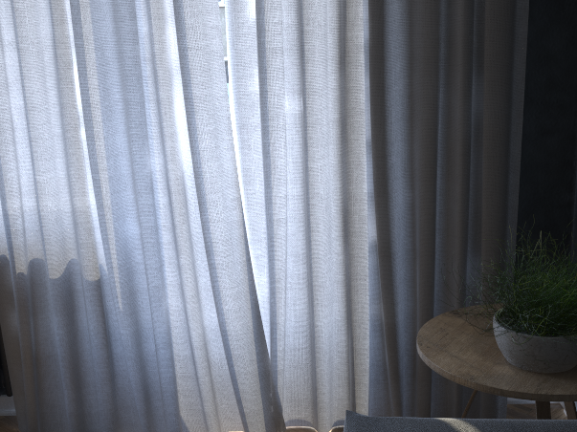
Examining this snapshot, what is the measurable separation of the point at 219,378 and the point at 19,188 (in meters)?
0.97

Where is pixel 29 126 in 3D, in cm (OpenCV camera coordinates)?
(-86, -30, 276)

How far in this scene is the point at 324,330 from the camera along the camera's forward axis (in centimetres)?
296

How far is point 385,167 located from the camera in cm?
281

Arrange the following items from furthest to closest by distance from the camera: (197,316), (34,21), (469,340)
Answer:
1. (197,316)
2. (34,21)
3. (469,340)

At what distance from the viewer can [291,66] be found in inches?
109

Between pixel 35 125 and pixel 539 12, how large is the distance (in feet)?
5.59

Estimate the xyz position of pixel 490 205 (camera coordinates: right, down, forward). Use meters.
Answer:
(0.66, -0.03, 2.85)

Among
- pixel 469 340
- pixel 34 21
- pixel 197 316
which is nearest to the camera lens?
pixel 469 340

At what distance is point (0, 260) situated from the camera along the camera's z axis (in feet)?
9.56

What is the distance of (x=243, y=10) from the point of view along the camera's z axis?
270cm

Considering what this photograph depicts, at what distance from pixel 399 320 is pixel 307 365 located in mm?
367

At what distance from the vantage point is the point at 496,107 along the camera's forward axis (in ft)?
9.08

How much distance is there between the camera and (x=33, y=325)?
2972 mm

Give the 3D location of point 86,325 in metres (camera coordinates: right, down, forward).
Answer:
(-0.72, 0.39, 2.98)

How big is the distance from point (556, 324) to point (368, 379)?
105cm

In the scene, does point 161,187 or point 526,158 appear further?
point 526,158

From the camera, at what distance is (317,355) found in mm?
2984

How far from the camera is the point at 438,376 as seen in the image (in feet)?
10.00

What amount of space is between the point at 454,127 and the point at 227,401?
4.09ft

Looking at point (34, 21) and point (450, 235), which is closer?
point (34, 21)

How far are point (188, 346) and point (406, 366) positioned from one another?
2.54 ft

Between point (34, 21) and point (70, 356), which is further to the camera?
point (70, 356)
